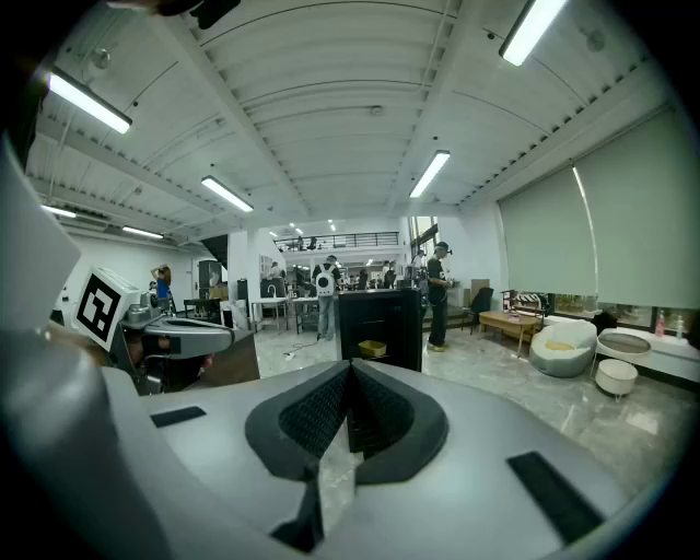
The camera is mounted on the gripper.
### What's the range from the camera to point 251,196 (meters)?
approximately 2.81 m

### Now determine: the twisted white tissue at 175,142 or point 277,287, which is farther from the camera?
I don't see the twisted white tissue anywhere in the frame.

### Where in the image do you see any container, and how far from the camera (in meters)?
374,350, 0.89 m

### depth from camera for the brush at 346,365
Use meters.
I'd need a view that shows the brush, and this one doesn't.

